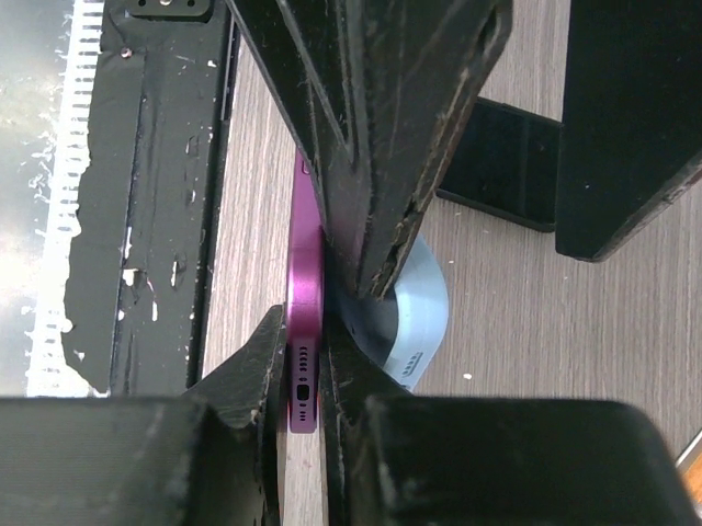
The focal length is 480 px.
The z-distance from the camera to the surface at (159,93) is 35.9 cm.
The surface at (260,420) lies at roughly 7.3 cm from the camera.
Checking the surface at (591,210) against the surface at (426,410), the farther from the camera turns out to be the surface at (591,210).
